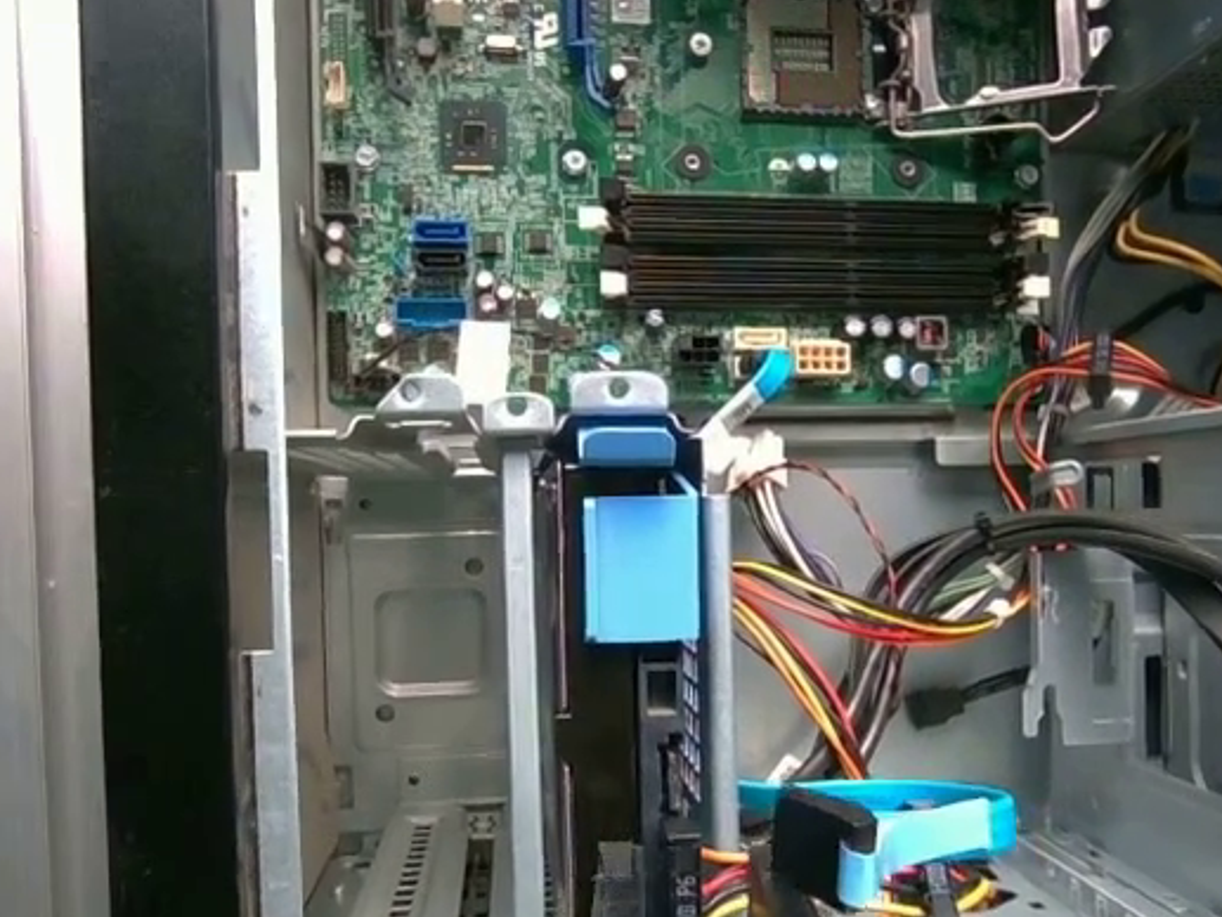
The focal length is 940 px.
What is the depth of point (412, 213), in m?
0.29
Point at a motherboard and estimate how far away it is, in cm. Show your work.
Position in the image: (620, 159)
Edges: (320, 178), (1041, 178)
Size in pixels = 1041 - 320 = 721 px
True size ≈ 24.0 cm
Distance from the camera = focal length × true size / size in pixels = 940 × 24.0 / 721 = 31.3 cm
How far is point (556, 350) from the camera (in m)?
0.30
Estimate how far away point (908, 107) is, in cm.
31.2
